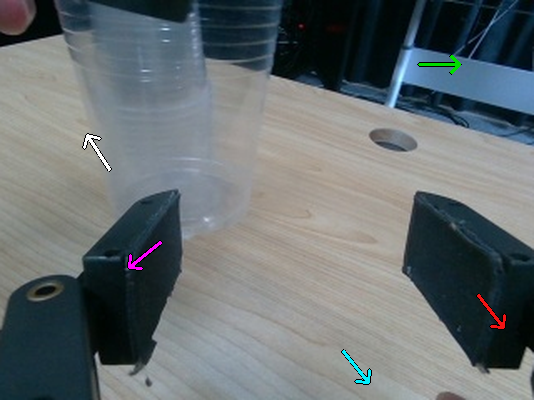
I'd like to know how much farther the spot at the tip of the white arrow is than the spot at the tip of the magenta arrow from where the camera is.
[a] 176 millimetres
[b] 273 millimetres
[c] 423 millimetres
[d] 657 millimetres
b
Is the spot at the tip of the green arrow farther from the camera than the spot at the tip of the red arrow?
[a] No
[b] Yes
b
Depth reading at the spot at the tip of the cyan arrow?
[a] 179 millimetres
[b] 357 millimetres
a
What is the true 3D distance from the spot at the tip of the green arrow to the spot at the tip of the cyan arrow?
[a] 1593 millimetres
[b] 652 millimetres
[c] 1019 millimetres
a
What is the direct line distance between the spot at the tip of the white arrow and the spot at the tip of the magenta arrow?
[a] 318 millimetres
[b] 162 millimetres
a
